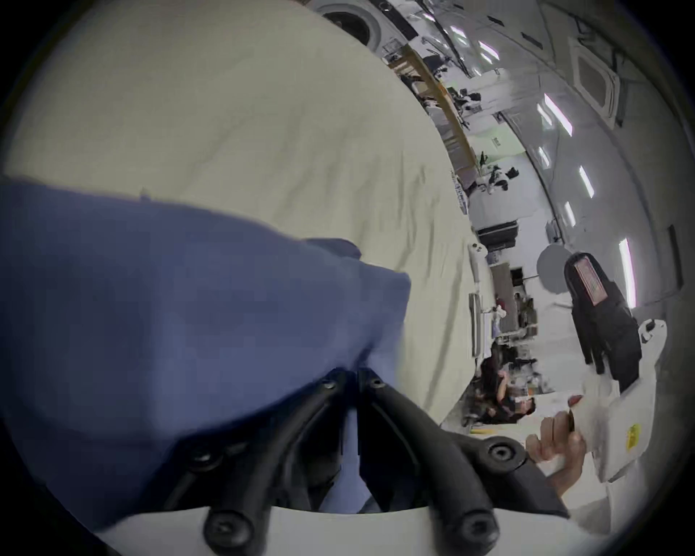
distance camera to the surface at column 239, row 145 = 0.093 m
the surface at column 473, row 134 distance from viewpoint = 3.678 m
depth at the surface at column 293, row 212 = 0.119 m
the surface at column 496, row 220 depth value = 3.784 m
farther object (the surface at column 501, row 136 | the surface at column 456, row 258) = The surface at column 501, row 136
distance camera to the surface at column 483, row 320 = 0.520 m
